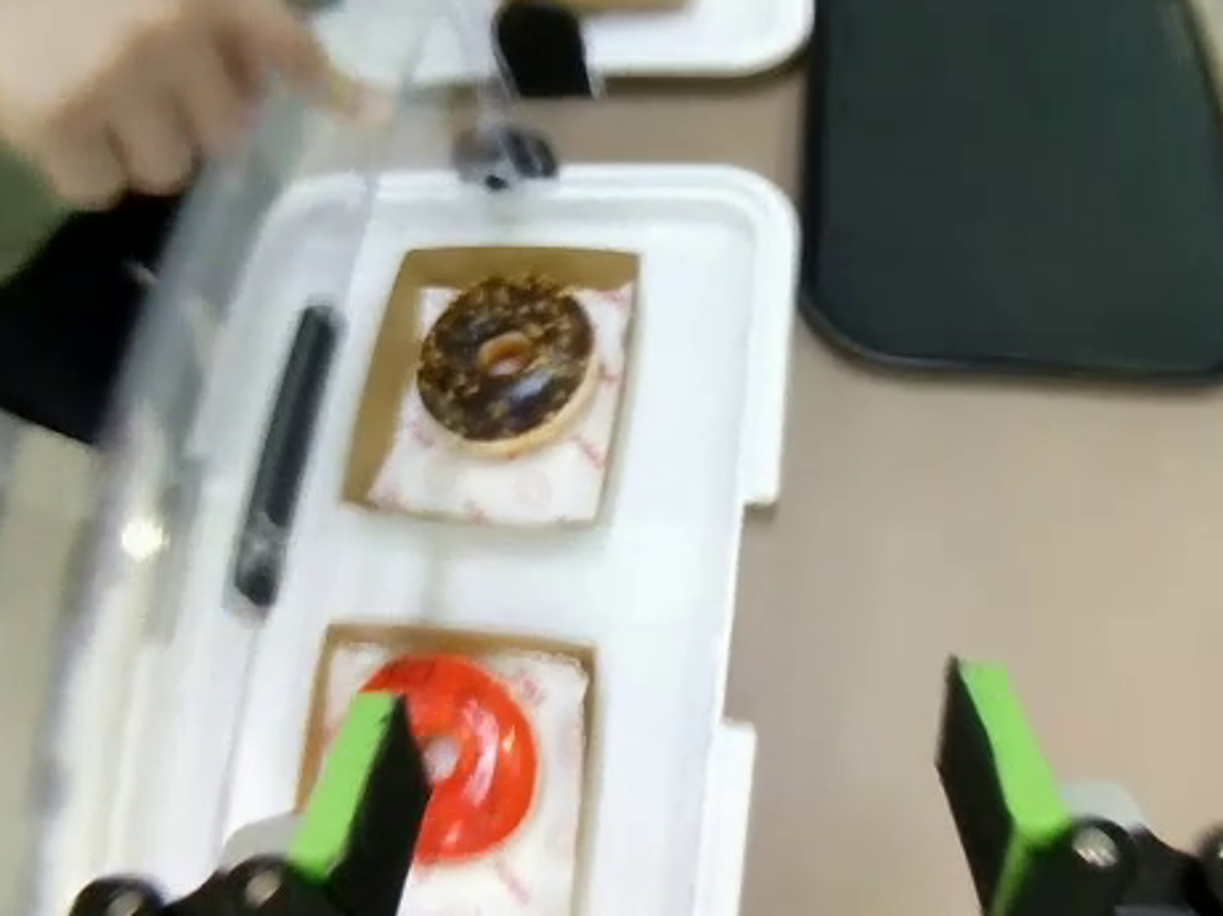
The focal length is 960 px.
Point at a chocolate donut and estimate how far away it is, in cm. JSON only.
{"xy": [508, 354], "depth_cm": 47.3}
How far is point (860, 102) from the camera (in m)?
0.533
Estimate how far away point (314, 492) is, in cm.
48.4
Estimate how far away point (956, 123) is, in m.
0.516
